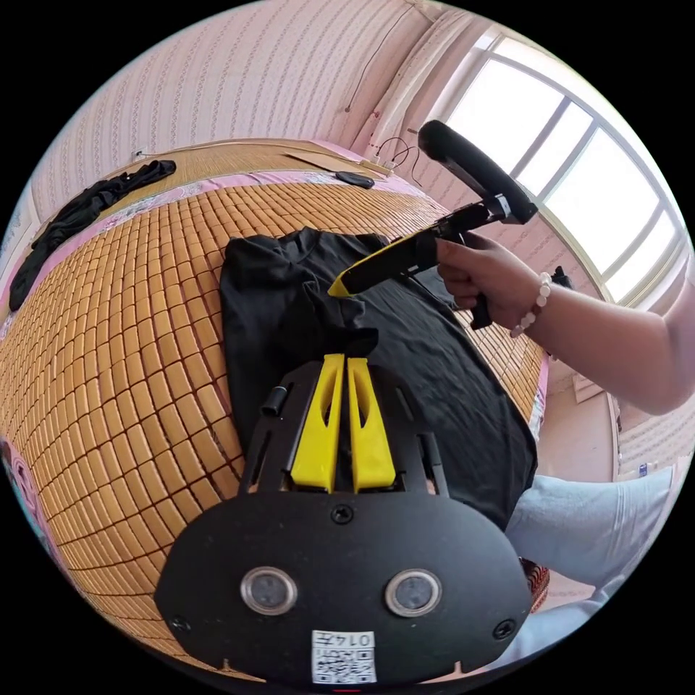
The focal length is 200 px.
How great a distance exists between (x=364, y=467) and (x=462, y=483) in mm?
227

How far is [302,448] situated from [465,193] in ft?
5.788

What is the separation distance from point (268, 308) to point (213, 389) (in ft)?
0.373

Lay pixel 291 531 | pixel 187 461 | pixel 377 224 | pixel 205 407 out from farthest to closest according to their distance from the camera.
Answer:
pixel 377 224 > pixel 205 407 > pixel 187 461 > pixel 291 531

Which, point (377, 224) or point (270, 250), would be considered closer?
point (270, 250)

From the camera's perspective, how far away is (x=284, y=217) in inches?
13.42

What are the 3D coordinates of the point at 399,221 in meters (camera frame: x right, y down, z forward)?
(0.142, -0.386, 0.507)

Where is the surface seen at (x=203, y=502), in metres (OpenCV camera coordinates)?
(-0.128, 0.129, 0.120)

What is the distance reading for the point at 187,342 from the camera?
18.2cm

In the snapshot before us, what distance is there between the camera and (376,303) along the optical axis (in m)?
0.292

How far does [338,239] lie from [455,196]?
148.8cm

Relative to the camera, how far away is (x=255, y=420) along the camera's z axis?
0.171 m

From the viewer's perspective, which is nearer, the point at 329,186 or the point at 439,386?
the point at 439,386

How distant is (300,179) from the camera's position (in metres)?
0.479

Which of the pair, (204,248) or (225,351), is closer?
(225,351)

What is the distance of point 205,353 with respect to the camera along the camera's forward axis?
186 millimetres

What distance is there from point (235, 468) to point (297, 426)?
131 mm

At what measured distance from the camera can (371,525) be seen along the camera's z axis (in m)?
0.042

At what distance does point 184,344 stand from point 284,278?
0.484 feet

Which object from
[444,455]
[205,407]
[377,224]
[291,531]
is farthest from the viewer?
[377,224]

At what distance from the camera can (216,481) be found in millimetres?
135

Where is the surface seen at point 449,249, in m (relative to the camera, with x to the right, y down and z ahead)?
(0.088, -0.093, 0.154)

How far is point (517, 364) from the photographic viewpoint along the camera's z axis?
0.372 metres
